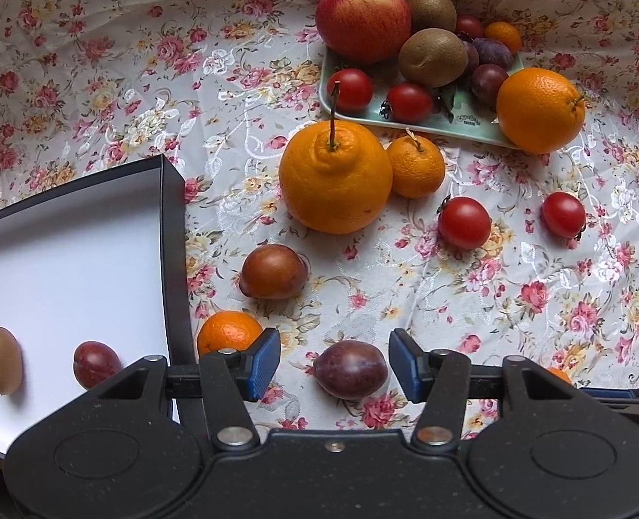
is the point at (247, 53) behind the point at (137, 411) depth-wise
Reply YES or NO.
YES
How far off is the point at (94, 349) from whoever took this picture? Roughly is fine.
18 cm
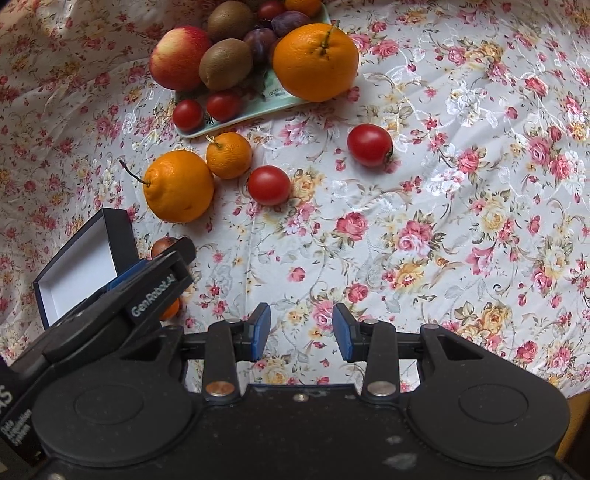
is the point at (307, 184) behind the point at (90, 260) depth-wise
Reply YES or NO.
NO
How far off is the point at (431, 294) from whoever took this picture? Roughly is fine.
21 cm
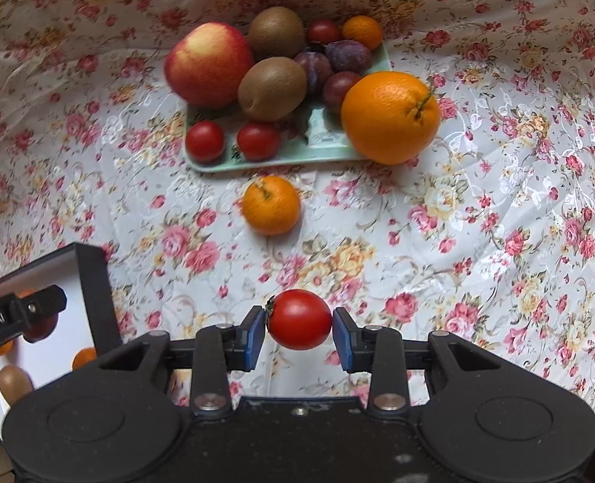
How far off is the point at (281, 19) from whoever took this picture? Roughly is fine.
20 cm
